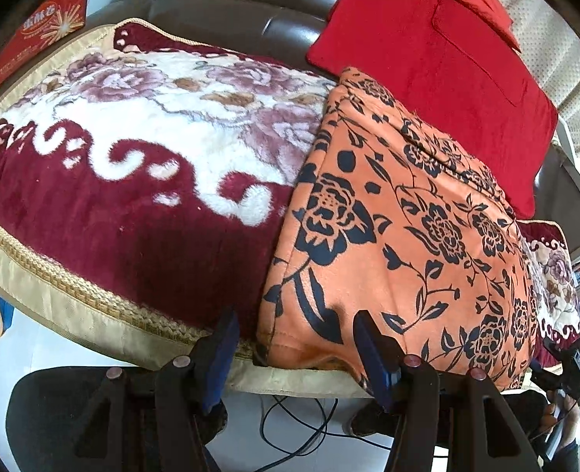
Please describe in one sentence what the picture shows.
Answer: The picture shows dark gripper fingers in front of an orange cloth with a black floral print, which lies on a maroon and white patterned covering with a red surface behind it.
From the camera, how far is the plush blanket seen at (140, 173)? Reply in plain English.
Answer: The distance between the lens and the plush blanket seen at (140, 173) is 14.5 cm.
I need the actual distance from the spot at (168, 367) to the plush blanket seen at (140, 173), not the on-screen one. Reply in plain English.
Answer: The distance of the spot at (168, 367) from the plush blanket seen at (140, 173) is about 13.7 cm.
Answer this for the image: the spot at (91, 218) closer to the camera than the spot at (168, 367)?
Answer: No.
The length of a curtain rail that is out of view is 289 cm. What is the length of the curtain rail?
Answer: 289 cm
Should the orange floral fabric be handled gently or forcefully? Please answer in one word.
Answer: Gently
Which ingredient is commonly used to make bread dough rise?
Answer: Yeast
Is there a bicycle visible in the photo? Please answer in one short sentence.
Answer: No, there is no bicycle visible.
